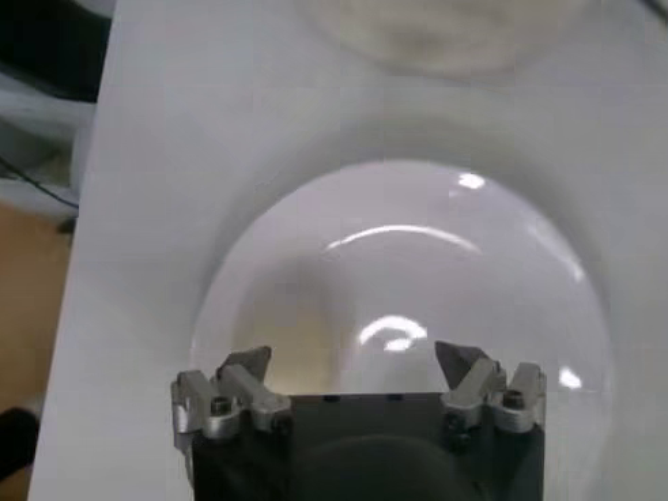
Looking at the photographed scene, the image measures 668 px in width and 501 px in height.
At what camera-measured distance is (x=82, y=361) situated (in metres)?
0.341

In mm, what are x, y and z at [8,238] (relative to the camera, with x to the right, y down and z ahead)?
(-795, -28, 1116)

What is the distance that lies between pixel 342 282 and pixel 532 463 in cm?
22.0

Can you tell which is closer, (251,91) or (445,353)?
(445,353)

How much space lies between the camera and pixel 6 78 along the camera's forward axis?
87.4cm

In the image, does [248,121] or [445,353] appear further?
[248,121]

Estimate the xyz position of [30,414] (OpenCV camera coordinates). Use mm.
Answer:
(-632, 342, 945)

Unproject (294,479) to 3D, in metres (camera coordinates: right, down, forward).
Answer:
(-0.011, 0.063, 0.123)

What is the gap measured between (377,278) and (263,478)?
232mm

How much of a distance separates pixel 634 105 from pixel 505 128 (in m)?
0.111

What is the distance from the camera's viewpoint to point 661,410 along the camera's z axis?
346 millimetres

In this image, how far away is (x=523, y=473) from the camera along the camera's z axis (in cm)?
13.3

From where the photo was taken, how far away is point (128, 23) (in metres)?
0.363

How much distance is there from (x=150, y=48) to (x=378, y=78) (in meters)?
0.183

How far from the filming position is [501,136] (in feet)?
1.181

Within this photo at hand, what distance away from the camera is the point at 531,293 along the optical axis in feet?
1.141

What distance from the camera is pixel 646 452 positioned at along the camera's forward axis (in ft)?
1.126

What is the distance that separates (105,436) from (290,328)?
15.9 centimetres

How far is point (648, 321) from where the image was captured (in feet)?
1.150

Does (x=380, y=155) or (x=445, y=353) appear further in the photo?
(x=380, y=155)

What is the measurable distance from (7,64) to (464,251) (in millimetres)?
813
